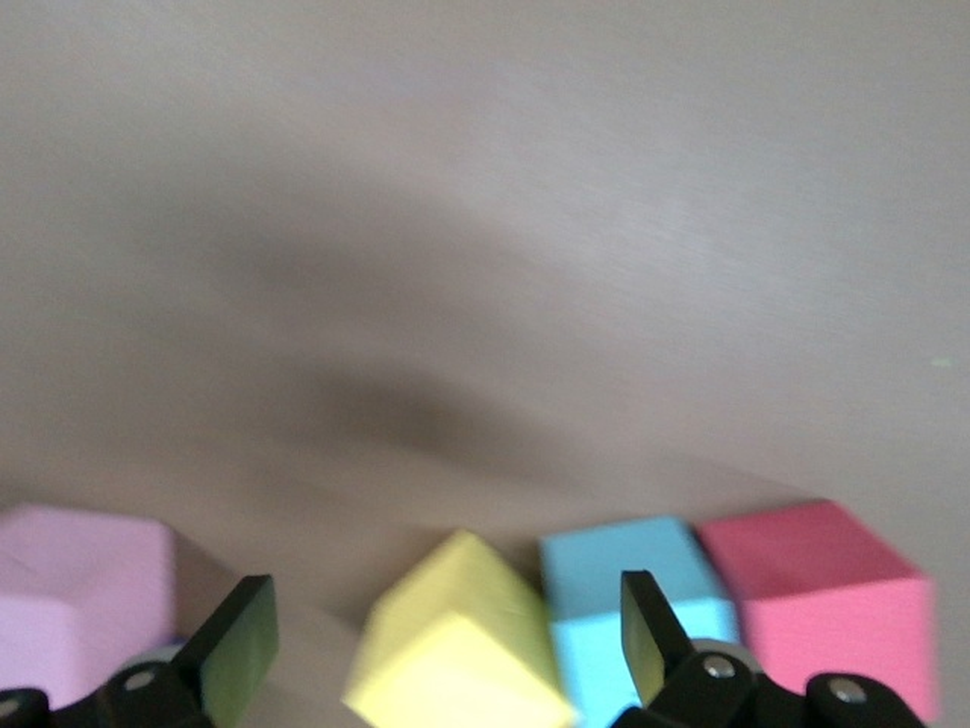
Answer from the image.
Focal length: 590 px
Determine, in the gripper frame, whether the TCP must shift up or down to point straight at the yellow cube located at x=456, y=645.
down
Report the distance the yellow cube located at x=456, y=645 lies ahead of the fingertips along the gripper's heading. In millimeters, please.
39 millimeters
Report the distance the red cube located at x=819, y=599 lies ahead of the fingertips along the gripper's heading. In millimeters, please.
33 millimeters
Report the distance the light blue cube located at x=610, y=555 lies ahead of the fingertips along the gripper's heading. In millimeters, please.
71 millimeters
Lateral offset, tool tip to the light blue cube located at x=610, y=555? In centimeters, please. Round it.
right 6 centimeters
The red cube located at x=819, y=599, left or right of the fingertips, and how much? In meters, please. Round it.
right 0.13 meters
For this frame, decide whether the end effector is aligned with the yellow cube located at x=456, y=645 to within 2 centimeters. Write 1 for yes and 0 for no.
0
